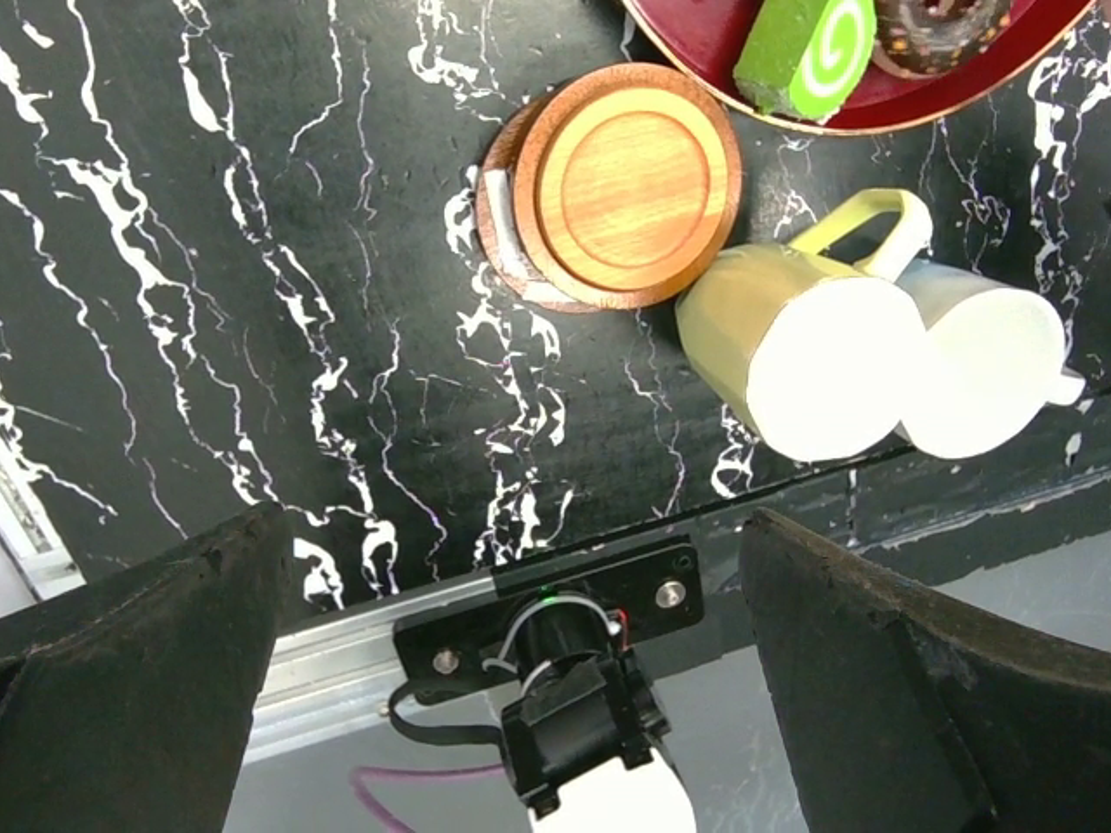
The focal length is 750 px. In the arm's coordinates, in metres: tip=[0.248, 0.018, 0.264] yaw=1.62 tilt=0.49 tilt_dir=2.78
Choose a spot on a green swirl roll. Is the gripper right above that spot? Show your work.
Green swirl roll: at (811, 39)
Spot straight below the gripper: (413, 251)
Offset right in the picture ≈ 0.168 m
Offset up in the picture ≈ 0.095 m
Picture right, in the arm's axes = (cos(yaw), sin(yaw)) = (cos(1.62), sin(1.62)) = (-0.049, 0.999)
Picture up, in the arm's axes = (-sin(yaw), cos(yaw)) = (-0.999, -0.049)
Move = offset right * picture right + offset up * picture up = 0.168 * (-0.049, 0.999) + 0.095 * (-0.999, -0.049) = (-0.103, 0.163) m
Goal = tip + move = (0.248, 0.018) + (-0.103, 0.163) = (0.145, 0.181) m
Distance to move = sqrt((-0.103)^2 + 0.163^2) = 0.193 m
Lined up (within 0.02 m)? 0.193 >= 0.02, so no
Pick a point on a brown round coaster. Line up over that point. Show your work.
Brown round coaster: at (514, 269)
Spot straight below the gripper: (413, 251)
Offset right in the picture ≈ 0.048 m
Offset up in the picture ≈ -0.007 m
Picture right, in the arm's axes = (cos(yaw), sin(yaw)) = (cos(1.62), sin(1.62)) = (-0.049, 0.999)
Picture up, in the arm's axes = (-sin(yaw), cos(yaw)) = (-0.999, -0.049)
Move = offset right * picture right + offset up * picture up = 0.048 * (-0.049, 0.999) + (-0.007) * (-0.999, -0.049) = (0.005, 0.048) m
Goal = tip + move = (0.248, 0.018) + (0.005, 0.048) = (0.253, 0.066) m
Distance to move = sqrt(0.005^2 + 0.048^2) = 0.048 m
Lined up before moving (within 0.02 m)? 0.048 >= 0.02, so no
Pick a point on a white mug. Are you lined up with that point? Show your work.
White mug: at (990, 380)
Spot straight below the gripper: (413, 251)
Offset right in the picture ≈ 0.267 m
Offset up in the picture ≈ -0.053 m
Picture right, in the arm's axes = (cos(yaw), sin(yaw)) = (cos(1.62), sin(1.62)) = (-0.049, 0.999)
Picture up, in the arm's axes = (-sin(yaw), cos(yaw)) = (-0.999, -0.049)
Move = offset right * picture right + offset up * picture up = 0.267 * (-0.049, 0.999) + (-0.053) * (-0.999, -0.049) = (0.040, 0.269) m
Goal = tip + move = (0.248, 0.018) + (0.040, 0.269) = (0.288, 0.287) m
Distance to move = sqrt(0.040^2 + 0.269^2) = 0.272 m
Lined up (within 0.02 m)? 0.272 >= 0.02, so no
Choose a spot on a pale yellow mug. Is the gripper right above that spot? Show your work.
Pale yellow mug: at (801, 321)
Spot straight below the gripper: (413, 251)
Offset right in the picture ≈ 0.144 m
Offset up in the picture ≈ -0.009 m
Picture right, in the arm's axes = (cos(yaw), sin(yaw)) = (cos(1.62), sin(1.62)) = (-0.049, 0.999)
Picture up, in the arm's axes = (-sin(yaw), cos(yaw)) = (-0.999, -0.049)
Move = offset right * picture right + offset up * picture up = 0.144 * (-0.049, 0.999) + (-0.009) * (-0.999, -0.049) = (0.002, 0.144) m
Goal = tip + move = (0.248, 0.018) + (0.002, 0.144) = (0.250, 0.162) m
Distance to move = sqrt(0.002^2 + 0.144^2) = 0.144 m
Lined up (within 0.02 m)? 0.144 >= 0.02, so no
